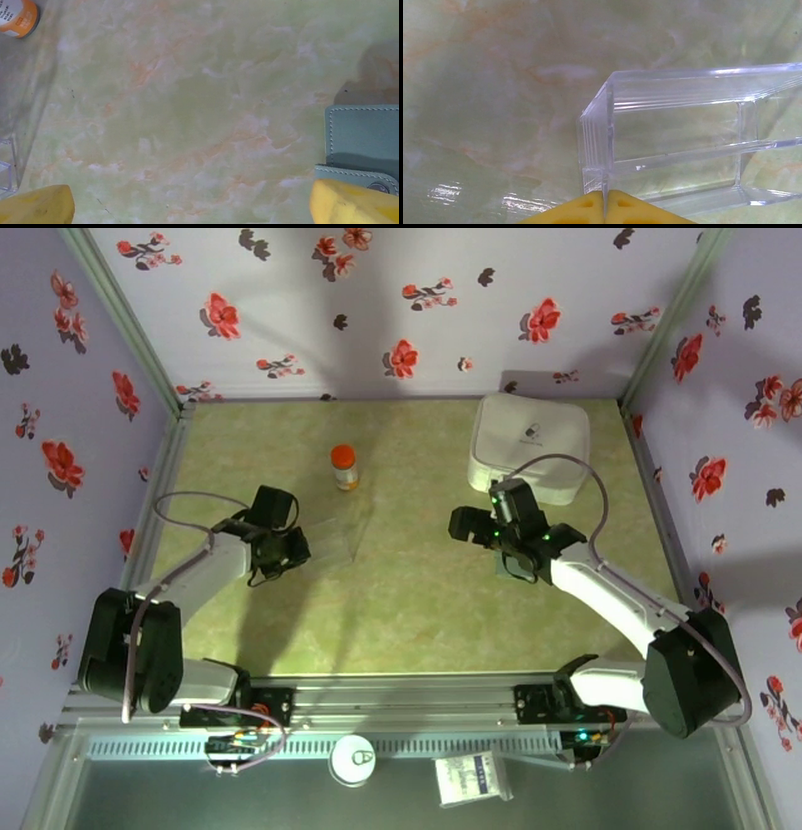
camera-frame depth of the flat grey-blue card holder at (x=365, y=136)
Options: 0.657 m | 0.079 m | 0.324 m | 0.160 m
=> 0.160 m
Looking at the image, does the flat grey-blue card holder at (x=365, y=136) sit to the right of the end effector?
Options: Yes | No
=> Yes
